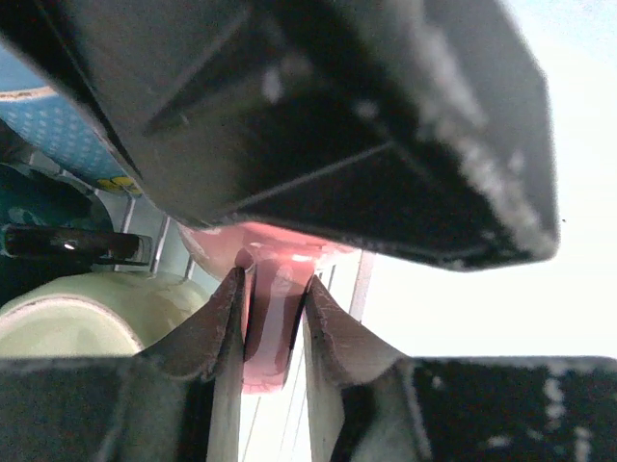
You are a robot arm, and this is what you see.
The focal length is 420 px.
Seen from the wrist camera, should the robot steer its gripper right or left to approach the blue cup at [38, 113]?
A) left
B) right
A)
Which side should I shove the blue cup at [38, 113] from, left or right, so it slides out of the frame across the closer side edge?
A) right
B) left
A)
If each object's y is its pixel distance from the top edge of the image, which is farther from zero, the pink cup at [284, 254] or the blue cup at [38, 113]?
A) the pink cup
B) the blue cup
A)
